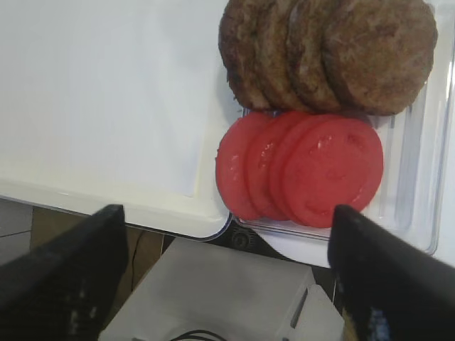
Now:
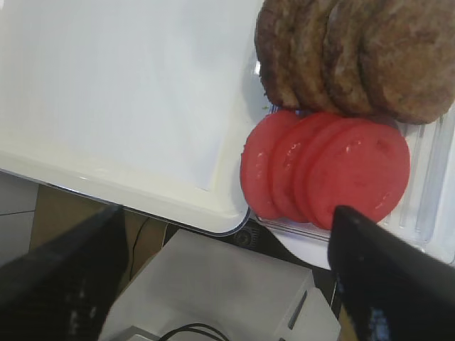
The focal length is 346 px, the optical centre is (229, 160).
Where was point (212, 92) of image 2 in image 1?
[187, 100]
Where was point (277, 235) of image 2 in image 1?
[262, 235]
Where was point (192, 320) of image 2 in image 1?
[193, 327]
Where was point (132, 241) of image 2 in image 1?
[131, 253]
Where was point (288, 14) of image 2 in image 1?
[249, 19]
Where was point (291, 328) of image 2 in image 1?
[293, 327]
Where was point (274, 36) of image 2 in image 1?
[237, 41]
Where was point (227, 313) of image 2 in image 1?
[229, 317]
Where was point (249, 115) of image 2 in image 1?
[225, 119]
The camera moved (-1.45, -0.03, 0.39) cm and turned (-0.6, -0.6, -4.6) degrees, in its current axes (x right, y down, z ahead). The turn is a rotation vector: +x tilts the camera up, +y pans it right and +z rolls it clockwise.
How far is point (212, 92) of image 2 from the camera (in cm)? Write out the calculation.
In image 1: (187, 100)
Lens distortion: small
Without the rotation = (187, 100) rotated by (0.6, 0.6, 4.6) degrees = (196, 93)
Disparity in x = 196 − 212 = -16 px
Pixels from centre = 196 − 229 = -33 px
Depth = (focal length × move right − pixels from centre × move ahead) / disparity = (346 × (-1.45) − (-33) × 0.39) / (-16) = (-501.7 − (-12.87)) / (-16) = -488.83 / (-16) = 30.6 cm
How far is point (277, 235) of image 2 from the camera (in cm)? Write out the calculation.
In image 1: (262, 235)
Lens distortion: small
Without the rotation = (262, 235) rotated by (0.6, 0.6, 4.6) degrees = (260, 234)
Disparity in x = 260 − 277 = -17 px
Pixels from centre = 260 − 229 = 31 px
Depth = (focal length × move right − pixels from centre × move ahead) / disparity = (346 × (-1.45) − 31 × 0.39) / (-17) = (-501.7 − 12.09) / (-17) = -513.79 / (-17) = 30.2 cm
